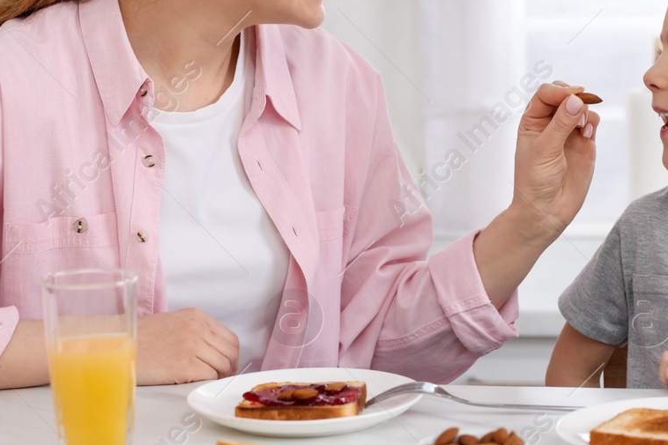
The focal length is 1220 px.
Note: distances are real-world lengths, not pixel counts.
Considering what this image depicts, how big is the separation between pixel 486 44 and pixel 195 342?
1529 millimetres

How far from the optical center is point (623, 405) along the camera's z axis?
3.46ft

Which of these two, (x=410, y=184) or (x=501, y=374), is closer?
(x=410, y=184)

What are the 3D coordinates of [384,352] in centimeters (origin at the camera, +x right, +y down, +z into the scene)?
(6, 16, 155)

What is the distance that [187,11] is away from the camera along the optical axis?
5.28 ft

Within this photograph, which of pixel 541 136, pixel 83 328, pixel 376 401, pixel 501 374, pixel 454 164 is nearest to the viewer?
pixel 83 328

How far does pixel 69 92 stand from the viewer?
4.86 feet

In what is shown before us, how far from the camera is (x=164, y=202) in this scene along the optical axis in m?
1.54

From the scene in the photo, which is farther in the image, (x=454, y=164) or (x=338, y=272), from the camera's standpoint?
(x=454, y=164)

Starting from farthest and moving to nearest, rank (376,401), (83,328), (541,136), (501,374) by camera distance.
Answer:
(501,374) → (541,136) → (376,401) → (83,328)

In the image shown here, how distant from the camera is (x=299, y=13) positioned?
1.54 metres

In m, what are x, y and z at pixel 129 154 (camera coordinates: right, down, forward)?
(-0.24, -0.08, 1.48)

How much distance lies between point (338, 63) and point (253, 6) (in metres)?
0.16

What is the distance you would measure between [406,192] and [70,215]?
1.47 feet

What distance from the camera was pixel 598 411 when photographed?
3.38 feet

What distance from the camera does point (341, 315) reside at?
1611 mm

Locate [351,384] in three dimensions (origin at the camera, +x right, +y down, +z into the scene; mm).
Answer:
(17, 150, 1146)

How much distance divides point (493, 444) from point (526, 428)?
0.16 meters

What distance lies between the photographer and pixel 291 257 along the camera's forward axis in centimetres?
156

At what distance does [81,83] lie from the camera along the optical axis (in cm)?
149

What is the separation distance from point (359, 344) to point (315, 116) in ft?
1.00

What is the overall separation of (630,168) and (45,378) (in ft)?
5.04
